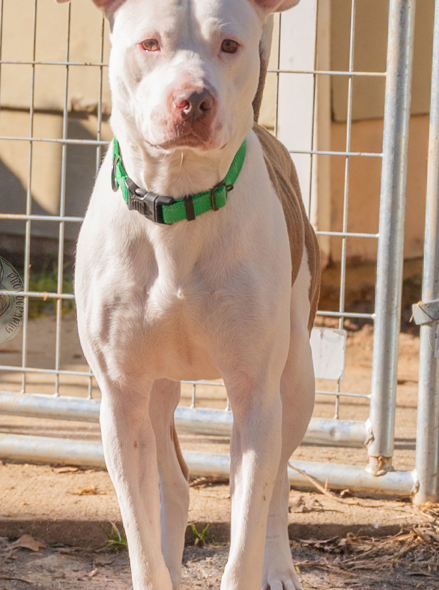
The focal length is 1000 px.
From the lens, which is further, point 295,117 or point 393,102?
point 295,117

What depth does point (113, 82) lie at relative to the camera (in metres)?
2.48

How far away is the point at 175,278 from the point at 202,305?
97 mm

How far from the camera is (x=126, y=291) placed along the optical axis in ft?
8.42

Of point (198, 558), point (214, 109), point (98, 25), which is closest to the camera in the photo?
point (214, 109)

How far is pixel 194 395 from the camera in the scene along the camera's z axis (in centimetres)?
448

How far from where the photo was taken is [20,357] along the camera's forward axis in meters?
6.00

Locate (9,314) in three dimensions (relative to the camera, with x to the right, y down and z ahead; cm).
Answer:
(-95, 9, 449)

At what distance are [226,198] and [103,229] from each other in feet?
1.09

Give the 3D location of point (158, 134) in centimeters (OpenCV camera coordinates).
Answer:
(-14, -37, 230)

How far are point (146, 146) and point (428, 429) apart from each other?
1909 mm

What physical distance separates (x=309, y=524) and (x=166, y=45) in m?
2.07

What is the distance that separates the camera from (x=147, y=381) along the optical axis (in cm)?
268

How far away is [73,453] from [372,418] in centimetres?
125

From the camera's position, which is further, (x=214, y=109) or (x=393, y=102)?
(x=393, y=102)

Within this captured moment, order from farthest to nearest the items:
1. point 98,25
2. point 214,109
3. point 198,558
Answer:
point 98,25
point 198,558
point 214,109

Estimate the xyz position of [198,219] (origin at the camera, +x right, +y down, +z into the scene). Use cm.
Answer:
(-5, -19, 255)

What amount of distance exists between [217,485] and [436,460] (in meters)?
0.91

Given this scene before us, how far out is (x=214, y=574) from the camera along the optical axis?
11.2 ft

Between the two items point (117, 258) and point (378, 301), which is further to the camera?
point (378, 301)

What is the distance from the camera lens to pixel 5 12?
22.1 feet

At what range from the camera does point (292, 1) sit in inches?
102

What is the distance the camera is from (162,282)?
8.36 feet
